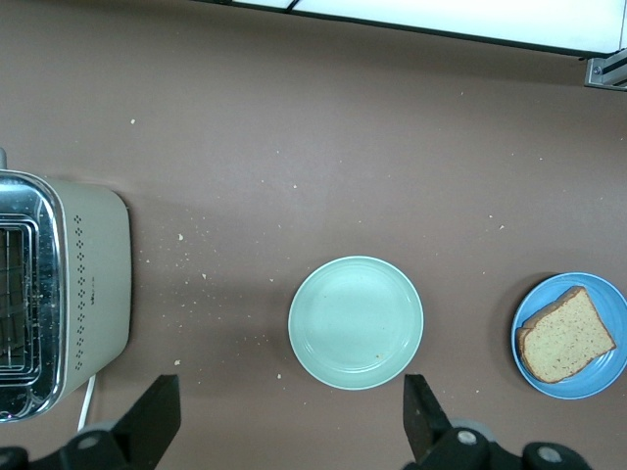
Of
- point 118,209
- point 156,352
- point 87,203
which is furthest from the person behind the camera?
point 156,352

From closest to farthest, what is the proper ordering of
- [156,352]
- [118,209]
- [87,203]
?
[87,203], [118,209], [156,352]

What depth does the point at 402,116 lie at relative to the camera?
565 mm

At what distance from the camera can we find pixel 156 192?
543 mm

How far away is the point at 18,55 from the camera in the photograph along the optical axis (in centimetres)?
52.0

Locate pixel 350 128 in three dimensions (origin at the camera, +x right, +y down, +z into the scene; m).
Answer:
(0.049, -0.163, 0.560)

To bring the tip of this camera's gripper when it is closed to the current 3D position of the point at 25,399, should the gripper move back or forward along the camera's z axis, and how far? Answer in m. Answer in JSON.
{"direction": "forward", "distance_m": 0.202}

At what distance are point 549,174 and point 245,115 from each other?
18.61 inches

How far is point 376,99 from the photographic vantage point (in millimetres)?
561

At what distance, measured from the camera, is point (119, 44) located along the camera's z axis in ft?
1.736

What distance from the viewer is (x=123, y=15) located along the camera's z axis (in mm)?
528

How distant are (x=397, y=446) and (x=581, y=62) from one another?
0.661 meters

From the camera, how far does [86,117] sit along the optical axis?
531 mm

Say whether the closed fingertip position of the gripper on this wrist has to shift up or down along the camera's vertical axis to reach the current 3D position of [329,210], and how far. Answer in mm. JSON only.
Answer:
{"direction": "up", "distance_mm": 105}

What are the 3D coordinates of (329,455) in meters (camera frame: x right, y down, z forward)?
(0.020, 0.334, 0.580)

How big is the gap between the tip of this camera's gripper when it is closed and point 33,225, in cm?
33.4

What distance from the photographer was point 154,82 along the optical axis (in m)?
0.536

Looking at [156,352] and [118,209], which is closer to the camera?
[118,209]

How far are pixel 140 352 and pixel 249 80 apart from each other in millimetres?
427

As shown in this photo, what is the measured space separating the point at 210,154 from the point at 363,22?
11.65 inches

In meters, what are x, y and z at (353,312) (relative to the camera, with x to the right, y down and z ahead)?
(0.054, 0.110, 0.568)

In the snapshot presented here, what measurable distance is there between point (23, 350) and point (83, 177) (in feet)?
0.822

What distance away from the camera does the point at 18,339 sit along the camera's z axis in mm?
396

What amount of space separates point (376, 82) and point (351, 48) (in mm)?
62

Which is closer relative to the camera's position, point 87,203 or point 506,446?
point 87,203

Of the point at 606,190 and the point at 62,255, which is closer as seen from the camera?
the point at 62,255

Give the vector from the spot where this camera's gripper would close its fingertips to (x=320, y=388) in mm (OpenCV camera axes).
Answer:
(16, 164, 410)
